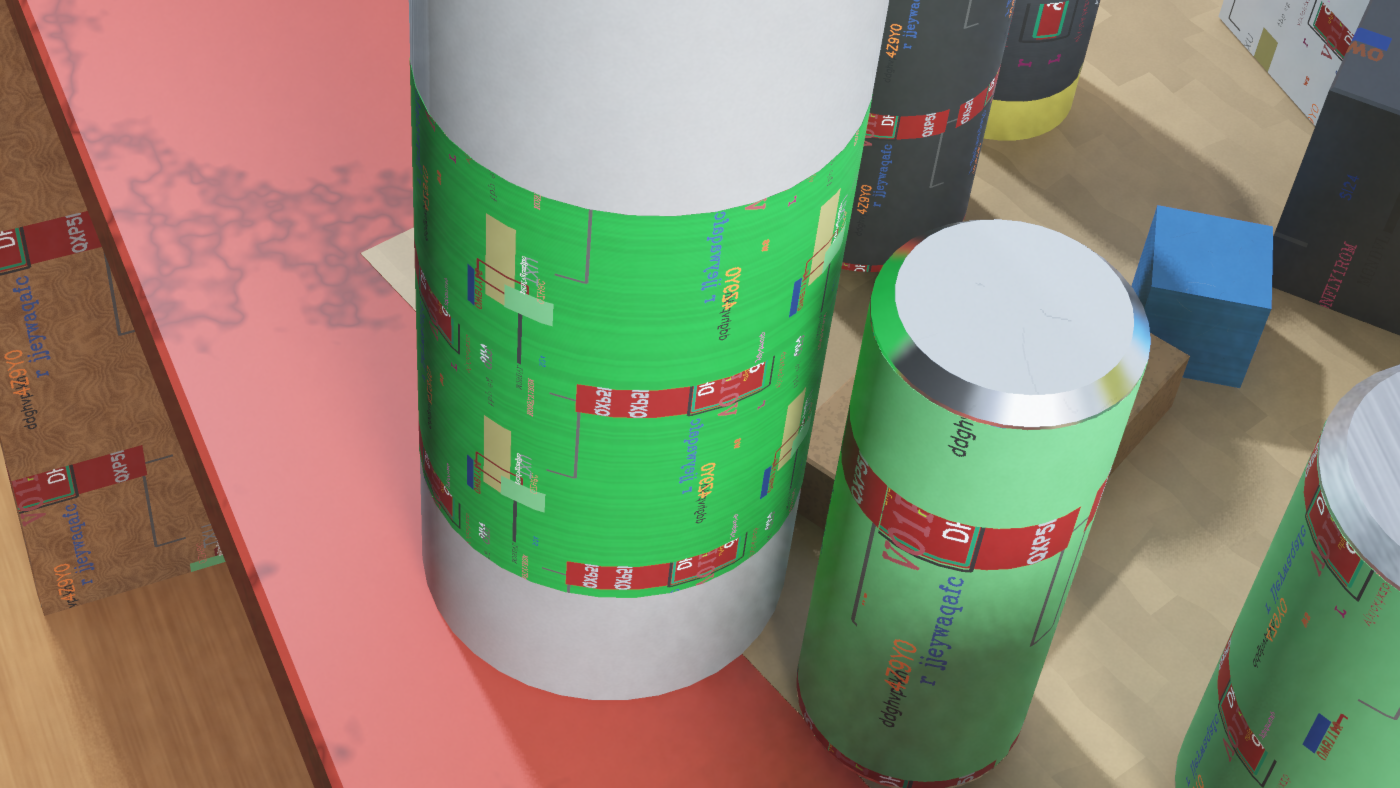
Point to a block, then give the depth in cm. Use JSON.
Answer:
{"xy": [1207, 289], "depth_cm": 57.2}

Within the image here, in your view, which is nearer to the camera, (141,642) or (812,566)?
(812,566)

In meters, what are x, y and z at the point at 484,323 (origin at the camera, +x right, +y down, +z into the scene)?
(-0.041, -0.014, 0.431)

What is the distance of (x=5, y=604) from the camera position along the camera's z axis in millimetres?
1537

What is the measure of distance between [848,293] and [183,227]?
179 mm

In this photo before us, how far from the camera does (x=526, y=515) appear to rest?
1.532 ft

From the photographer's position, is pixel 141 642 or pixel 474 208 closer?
pixel 474 208

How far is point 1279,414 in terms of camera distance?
0.587 m

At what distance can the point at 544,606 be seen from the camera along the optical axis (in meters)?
0.489

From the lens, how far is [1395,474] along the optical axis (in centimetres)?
41.4

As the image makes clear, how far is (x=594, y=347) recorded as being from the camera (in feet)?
1.386

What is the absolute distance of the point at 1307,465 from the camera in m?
0.431

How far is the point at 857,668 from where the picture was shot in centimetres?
47.4

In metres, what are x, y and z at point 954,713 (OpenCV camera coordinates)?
(0.054, 0.068, 0.475)

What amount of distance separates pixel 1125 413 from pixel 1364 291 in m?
0.213

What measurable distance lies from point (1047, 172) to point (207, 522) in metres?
1.006

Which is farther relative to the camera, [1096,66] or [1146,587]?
[1096,66]

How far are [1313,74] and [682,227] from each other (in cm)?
32.3
